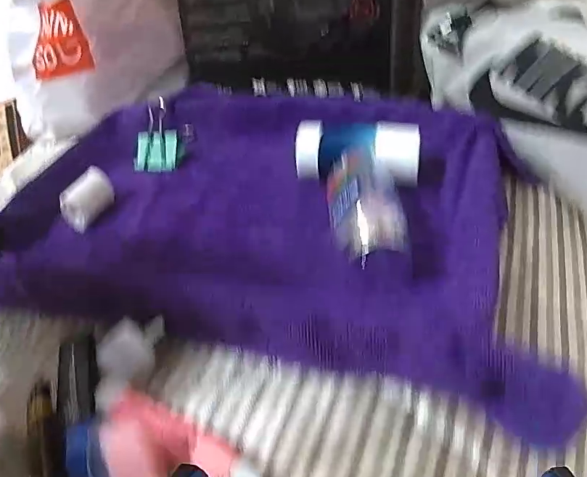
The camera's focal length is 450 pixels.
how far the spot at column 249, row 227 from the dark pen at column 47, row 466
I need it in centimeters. 16.8 cm
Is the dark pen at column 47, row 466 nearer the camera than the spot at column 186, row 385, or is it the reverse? the dark pen at column 47, row 466
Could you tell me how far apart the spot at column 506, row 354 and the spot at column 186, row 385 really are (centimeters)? 13.5 cm
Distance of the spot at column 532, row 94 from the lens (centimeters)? 24.0 cm
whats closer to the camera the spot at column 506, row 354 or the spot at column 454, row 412 the spot at column 506, row 354
